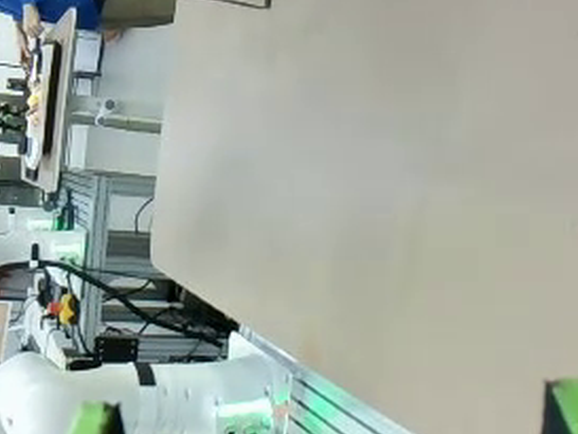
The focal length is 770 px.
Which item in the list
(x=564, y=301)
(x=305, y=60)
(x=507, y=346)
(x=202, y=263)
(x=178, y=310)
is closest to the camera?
(x=564, y=301)

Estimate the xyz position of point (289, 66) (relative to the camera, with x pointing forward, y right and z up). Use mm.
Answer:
(815, 0, 163)

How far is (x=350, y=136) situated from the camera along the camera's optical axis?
68.4cm

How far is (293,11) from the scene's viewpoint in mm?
817

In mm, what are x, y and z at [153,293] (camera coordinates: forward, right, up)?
(2850, -515, -291)

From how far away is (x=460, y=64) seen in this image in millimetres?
543

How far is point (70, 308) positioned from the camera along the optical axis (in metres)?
2.395

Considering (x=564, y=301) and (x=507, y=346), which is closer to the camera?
(x=564, y=301)

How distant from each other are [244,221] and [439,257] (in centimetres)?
38.6

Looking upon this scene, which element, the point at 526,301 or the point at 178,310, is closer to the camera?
the point at 526,301

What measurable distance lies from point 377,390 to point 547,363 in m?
0.198

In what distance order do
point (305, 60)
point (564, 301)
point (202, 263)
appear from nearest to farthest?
point (564, 301), point (305, 60), point (202, 263)

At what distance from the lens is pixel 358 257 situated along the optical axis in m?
0.655

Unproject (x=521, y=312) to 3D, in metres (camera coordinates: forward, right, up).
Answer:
(0.467, 0.148, -0.061)

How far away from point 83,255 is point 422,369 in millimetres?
2000

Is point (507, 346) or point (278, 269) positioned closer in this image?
point (507, 346)

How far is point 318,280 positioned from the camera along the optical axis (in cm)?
72.2

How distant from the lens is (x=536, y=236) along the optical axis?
46.1 cm

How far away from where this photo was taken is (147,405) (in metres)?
1.028

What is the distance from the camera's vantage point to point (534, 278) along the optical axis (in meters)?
0.459

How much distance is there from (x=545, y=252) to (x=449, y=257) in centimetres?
9.9

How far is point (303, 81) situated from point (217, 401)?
508mm

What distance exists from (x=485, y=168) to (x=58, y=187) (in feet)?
7.331
